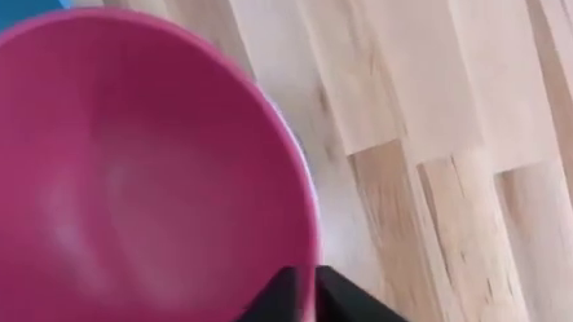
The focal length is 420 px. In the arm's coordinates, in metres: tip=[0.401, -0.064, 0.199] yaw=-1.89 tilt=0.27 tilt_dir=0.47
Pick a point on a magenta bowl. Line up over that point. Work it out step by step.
Magenta bowl: at (108, 184)
Where the gripper would land: (337, 189)
Offset right in the picture ≈ -0.080 m
Offset up in the picture ≈ 0.019 m
Picture right, in the arm's axes = (cos(yaw), sin(yaw)) = (cos(-1.89), sin(-1.89)) = (-0.314, -0.949)
Picture up, in the arm's axes = (-sin(yaw), cos(yaw)) = (0.949, -0.314)
Move = offset right · picture right + offset up · picture up = -0.080 · (-0.314, -0.949) + 0.019 · (0.949, -0.314) = (0.043, 0.070) m
Goal = tip + move = (0.401, -0.064) + (0.043, 0.070) = (0.444, 0.006) m
Distance to move = √(0.043² + 0.070²) = 0.082 m
Lined up to begin with (within 0.02 m)? 0.082 ≥ 0.02, so no
